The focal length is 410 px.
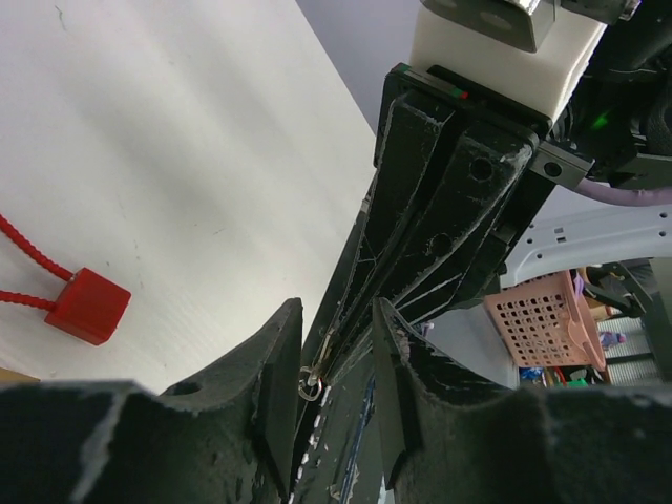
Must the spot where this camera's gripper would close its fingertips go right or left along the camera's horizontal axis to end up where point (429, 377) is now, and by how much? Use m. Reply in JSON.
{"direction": "right", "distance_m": 0.019}

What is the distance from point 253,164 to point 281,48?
0.631ft

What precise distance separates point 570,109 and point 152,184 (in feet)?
0.88

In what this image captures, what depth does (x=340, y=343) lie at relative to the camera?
173 mm

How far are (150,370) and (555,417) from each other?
0.890 feet

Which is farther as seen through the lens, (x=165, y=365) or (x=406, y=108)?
(x=165, y=365)

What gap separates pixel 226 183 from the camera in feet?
1.17

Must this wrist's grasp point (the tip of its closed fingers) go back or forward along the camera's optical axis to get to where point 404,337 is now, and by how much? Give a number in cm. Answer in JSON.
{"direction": "back", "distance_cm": 4.7}

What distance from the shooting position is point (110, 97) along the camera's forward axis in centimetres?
28.7

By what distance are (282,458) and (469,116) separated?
0.388 ft

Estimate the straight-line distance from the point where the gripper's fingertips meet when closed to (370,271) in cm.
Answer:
2.6

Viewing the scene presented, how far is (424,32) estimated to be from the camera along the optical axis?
142mm

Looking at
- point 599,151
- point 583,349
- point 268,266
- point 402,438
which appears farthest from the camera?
point 583,349

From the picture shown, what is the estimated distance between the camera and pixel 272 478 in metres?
0.07

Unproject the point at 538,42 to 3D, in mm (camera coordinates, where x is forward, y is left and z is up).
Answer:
(116, -56, 60)

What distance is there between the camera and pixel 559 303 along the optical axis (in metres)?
0.79

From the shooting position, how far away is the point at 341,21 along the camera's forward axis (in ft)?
2.02

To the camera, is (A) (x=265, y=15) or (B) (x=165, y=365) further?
(A) (x=265, y=15)

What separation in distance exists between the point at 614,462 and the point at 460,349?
27.69 inches

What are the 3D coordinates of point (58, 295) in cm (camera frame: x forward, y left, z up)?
(22.6, 15.9, -2.5)

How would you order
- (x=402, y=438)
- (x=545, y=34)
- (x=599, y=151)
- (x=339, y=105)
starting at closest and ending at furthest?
1. (x=402, y=438)
2. (x=545, y=34)
3. (x=599, y=151)
4. (x=339, y=105)

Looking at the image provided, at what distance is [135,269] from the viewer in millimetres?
268

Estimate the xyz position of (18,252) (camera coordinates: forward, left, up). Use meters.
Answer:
(0.216, 0.173, -0.001)

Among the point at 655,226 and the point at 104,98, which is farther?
the point at 655,226

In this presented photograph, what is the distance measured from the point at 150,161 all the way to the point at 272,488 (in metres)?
0.28

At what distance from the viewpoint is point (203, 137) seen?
1.147ft

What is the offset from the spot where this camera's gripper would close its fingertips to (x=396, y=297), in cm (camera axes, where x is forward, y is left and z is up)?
(1.6, -2.4, 0.1)
